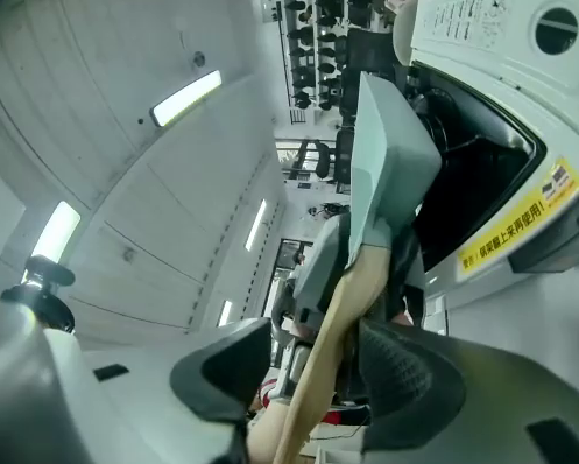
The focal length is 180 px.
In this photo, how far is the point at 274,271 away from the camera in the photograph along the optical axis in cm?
466.4

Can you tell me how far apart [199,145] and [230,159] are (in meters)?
0.73

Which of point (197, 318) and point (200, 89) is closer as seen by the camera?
point (200, 89)

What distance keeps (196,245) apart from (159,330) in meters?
1.21

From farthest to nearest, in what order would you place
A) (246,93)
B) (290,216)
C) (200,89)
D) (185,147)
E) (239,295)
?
(290,216)
(239,295)
(246,93)
(185,147)
(200,89)

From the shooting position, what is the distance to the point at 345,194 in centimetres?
480.8

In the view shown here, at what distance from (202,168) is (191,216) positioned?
2.198ft

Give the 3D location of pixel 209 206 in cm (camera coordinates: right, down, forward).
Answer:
(-121.5, -37.7, 257.5)

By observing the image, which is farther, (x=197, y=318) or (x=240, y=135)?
(x=240, y=135)

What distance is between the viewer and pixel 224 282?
310.2 centimetres

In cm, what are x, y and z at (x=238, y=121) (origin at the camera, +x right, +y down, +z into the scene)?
(-94.4, -194.0, 282.7)

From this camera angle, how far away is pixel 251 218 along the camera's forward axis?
3626 millimetres

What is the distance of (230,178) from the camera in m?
2.97

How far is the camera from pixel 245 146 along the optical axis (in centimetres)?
321.5

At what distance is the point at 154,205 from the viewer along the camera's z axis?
168.4 centimetres

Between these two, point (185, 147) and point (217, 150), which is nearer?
point (185, 147)

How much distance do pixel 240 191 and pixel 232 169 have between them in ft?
1.63

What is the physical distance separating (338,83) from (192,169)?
1979 mm

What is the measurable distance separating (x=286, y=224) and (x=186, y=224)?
307.6 centimetres

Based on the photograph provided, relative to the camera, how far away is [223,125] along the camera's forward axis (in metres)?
2.49

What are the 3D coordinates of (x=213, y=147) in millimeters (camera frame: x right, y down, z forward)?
(-1143, -1245, 2422)

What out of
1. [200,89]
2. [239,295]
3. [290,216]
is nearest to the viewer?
[200,89]

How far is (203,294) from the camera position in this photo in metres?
2.52
